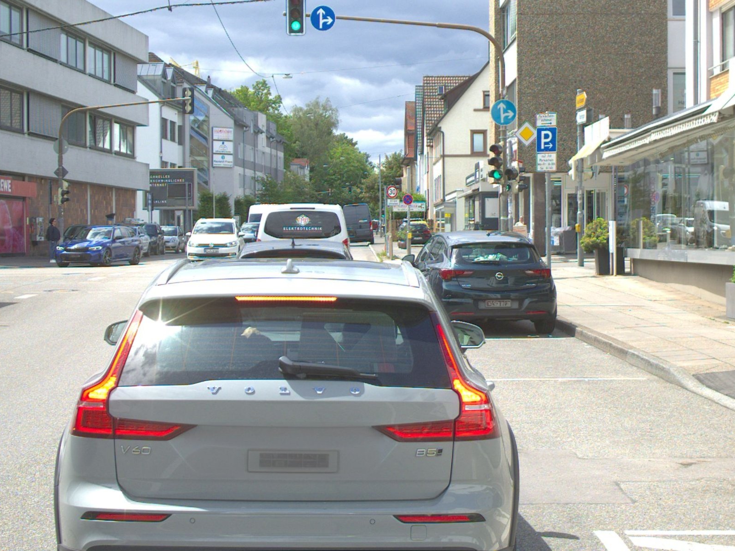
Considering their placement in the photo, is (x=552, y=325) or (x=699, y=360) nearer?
(x=699, y=360)

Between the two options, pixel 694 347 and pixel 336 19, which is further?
pixel 336 19

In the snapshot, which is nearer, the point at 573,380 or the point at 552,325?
the point at 573,380

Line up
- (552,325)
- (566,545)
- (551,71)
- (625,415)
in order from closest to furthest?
(566,545)
(625,415)
(552,325)
(551,71)

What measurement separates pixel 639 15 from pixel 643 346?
35801 millimetres

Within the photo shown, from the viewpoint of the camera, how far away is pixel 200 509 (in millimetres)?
5638

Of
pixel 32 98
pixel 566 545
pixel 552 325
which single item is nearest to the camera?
pixel 566 545

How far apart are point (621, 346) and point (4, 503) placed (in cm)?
1154

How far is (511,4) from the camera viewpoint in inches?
2460

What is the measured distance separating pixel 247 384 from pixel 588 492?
4272mm

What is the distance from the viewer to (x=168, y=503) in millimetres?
5676

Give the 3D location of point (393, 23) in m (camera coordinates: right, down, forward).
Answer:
(0.60, -5.73, 36.01)

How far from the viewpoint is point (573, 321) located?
76.8 feet

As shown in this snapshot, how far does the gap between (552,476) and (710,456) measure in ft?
4.92

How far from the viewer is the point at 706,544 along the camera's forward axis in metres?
8.26

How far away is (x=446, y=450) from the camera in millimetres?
5730

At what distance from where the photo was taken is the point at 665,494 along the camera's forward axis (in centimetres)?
980

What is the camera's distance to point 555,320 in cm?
2210

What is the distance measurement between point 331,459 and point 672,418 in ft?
27.3

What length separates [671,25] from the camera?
174 feet

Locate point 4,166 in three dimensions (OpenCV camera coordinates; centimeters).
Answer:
(-1419, -423, 6143)

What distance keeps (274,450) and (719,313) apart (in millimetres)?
19539

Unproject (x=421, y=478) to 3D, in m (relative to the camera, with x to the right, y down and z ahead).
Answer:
(0.20, 0.72, 5.65)
